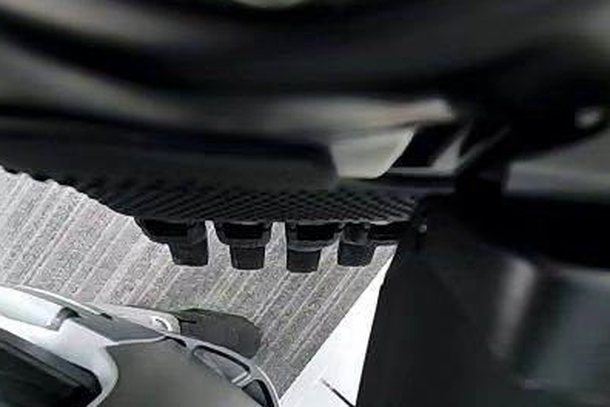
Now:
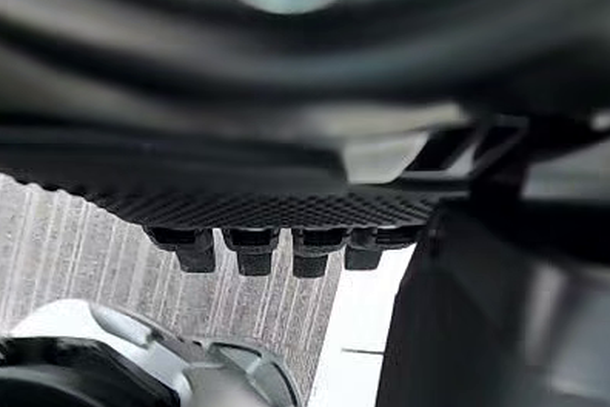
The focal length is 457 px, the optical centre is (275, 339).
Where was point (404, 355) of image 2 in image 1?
on the gripper
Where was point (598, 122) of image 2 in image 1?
moved
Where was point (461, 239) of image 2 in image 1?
on the gripper
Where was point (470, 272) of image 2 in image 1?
on the gripper
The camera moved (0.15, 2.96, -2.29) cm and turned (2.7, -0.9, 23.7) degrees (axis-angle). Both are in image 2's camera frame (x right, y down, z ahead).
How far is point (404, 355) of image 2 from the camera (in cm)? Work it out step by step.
Same point in image 1: it moves with the camera, so can't triangulate
Depth ≈ 6.5 cm
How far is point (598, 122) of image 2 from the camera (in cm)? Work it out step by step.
Same point in image 1: it moved, so can't triangulate
Depth ≈ 4.6 cm
